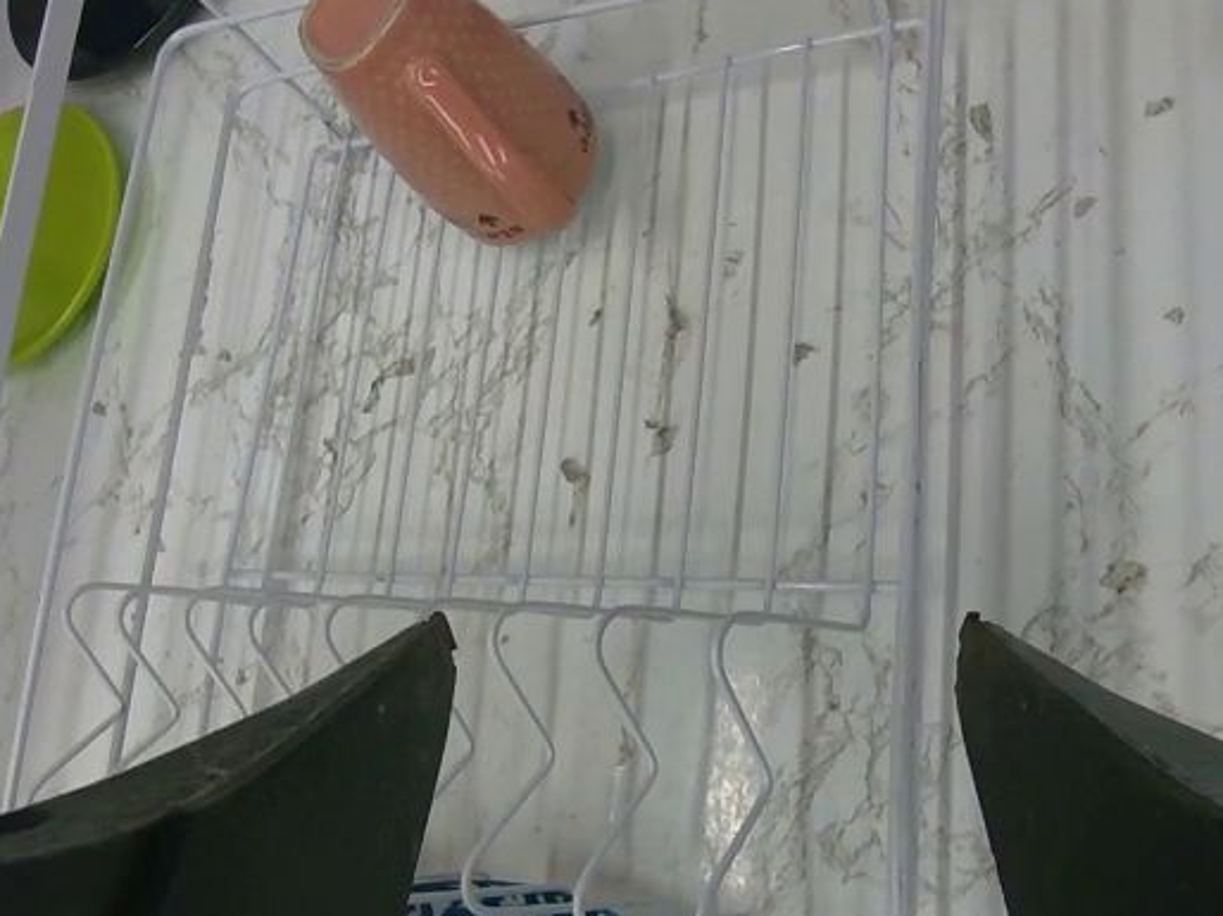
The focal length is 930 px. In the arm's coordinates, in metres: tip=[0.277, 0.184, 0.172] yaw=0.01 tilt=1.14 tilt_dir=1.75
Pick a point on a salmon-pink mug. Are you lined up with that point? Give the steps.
Salmon-pink mug: at (472, 115)
Spot straight below the gripper: (888, 694)
Gap right in the image ≈ -0.101 m
Gap up in the image ≈ 0.174 m
Image right, in the arm's axes = (cos(yaw), sin(yaw)) = (cos(0.01), sin(0.01)) = (1.000, 0.010)
Image up, in the arm's axes = (-sin(yaw), cos(yaw)) = (-0.010, 1.000)
Move = gap right × image right + gap up × image up = -0.101 × (1.000, 0.010) + 0.174 × (-0.010, 1.000) = (-0.103, 0.173) m
New position = tip + move = (0.277, 0.184) + (-0.103, 0.173) = (0.174, 0.357) m
Distance to move = √((-0.103)² + 0.173²) = 0.201 m
Lined up (within 0.02 m)? 0.201 ≥ 0.02, so no
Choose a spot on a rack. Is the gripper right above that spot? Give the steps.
Rack: at (619, 443)
Spot straight below the gripper: (888, 694)
Gap right in the image ≈ -0.093 m
Gap up in the image ≈ 0.094 m
Image right, in the arm's axes = (cos(yaw), sin(yaw)) = (cos(0.01), sin(0.01)) = (1.000, 0.010)
Image up, in the arm's axes = (-sin(yaw), cos(yaw)) = (-0.010, 1.000)
Move = gap right × image right + gap up × image up = -0.093 × (1.000, 0.010) + 0.094 × (-0.010, 1.000) = (-0.094, 0.093) m
New position = tip + move = (0.277, 0.184) + (-0.094, 0.093) = (0.183, 0.277) m
Distance to move = √((-0.094)² + 0.093²) = 0.132 m
Lined up (within 0.02 m)? 0.132 ≥ 0.02, so no
